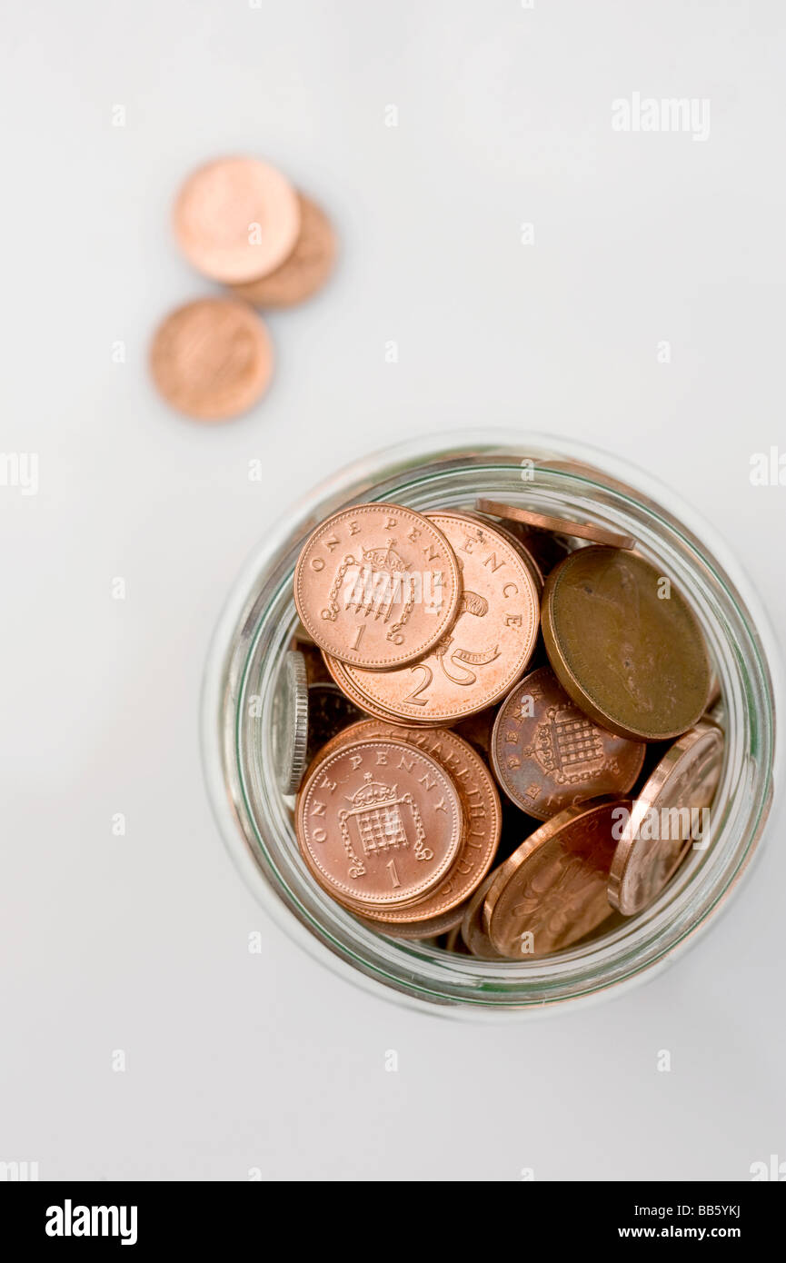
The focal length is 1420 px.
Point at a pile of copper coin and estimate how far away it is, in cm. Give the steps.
Pixel: (493, 728)
Edge pixels: (349, 508), (618, 921)
Apparent span = √((618 - 349)² + (921 - 508)²) = 493 px
True span ≈ 6.0 cm
Distance = focal length × true span / apparent span = 1420 × 6.0 / 493 = 17.3 cm
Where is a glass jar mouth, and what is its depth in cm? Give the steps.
Pixel: (556, 496)
Edge pixels: (278, 921), (692, 517)
Apparent span = √((692 - 278)² + (921 - 517)²) = 578 px
True span ≈ 7.4 cm
Distance = focal length × true span / apparent span = 1420 × 7.4 / 578 = 18.2 cm
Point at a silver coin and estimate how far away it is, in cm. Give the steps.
Pixel: (291, 721)
Edge pixels: (288, 792), (293, 650)
Apparent span = √((293 - 288)² + (792 - 650)²) = 142 px
True span ≈ 1.8 cm
Distance = focal length × true span / apparent span = 1420 × 1.8 / 142 = 18.0 cm
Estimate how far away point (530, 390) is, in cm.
20.6
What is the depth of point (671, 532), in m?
0.180
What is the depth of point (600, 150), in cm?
20.9
